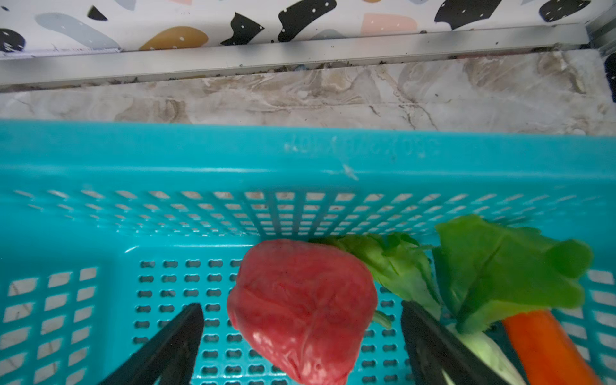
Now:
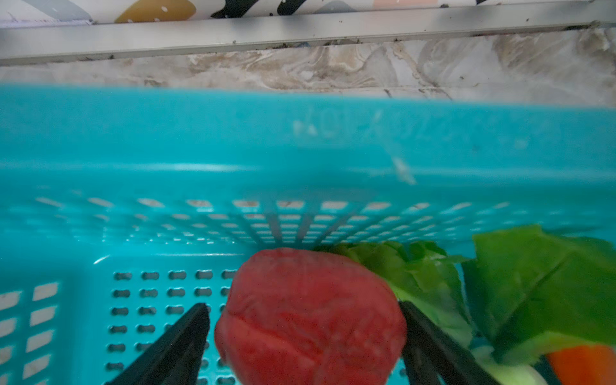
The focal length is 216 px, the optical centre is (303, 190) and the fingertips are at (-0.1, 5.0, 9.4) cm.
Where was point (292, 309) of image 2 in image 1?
[288, 281]
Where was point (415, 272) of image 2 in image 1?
[392, 259]
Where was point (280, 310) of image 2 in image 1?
[279, 282]
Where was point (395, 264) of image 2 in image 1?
[376, 252]
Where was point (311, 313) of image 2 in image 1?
[303, 284]
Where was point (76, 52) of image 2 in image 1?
[107, 75]
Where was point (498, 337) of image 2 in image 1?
[459, 312]
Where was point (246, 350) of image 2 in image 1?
[253, 314]
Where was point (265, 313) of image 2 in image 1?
[267, 285]
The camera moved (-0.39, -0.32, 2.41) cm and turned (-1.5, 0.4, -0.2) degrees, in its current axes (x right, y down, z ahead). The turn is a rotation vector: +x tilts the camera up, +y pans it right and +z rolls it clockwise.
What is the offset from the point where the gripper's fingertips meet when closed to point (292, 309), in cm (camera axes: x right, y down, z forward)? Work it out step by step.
Same point in image 1: (288, 281)
Lens distortion: small
Corrected for the turn = (288, 281) rotated by (1.5, -0.4, 0.2) degrees = (286, 274)
Parallax in y = 274 - 309 = -35 px
Pixels from centre = 274 - 190 = 84 px
Depth = (focal length · move down - pixels from centre · move ahead) / parallax = (216 · (-0.32) - 84 · 2.41) / (-35) = (-69.12 - 202.44) / (-35) = -271.56 / (-35) = 7.8 cm
Right of the camera ≈ -0.4 cm
Down from the camera ≈ 4.0 cm
Offset = (right, down, depth) - fingertips = (-0.4, 4.0, 7.8) - (-0.1, 5.0, 9.4) = (-0.3, -1.0, -1.6) cm
Between the fingers? maybe
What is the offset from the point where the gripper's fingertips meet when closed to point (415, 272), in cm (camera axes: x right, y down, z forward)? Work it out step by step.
Same point in image 1: (392, 259)
Lens distortion: small
Corrected for the turn = (392, 259) rotated by (1.5, -0.4, 0.2) degrees = (389, 253)
Parallax in x = 389 - 415 = -26 px
Pixels from centre = 389 - 303 = 86 px
Depth = (focal length · move right - pixels from centre · move ahead) / parallax = (216 · (-0.39) - 86 · 2.41) / (-26) = (-84.24 - 207.26) / (-26) = -291.5 / (-26) = 11.2 cm
Right of the camera ≈ 5.8 cm
Down from the camera ≈ 4.0 cm
Offset = (right, down, depth) - fingertips = (5.8, 4.0, 11.2) - (-0.1, 5.0, 9.4) = (5.9, -1.0, 1.8) cm
Between the fingers? no
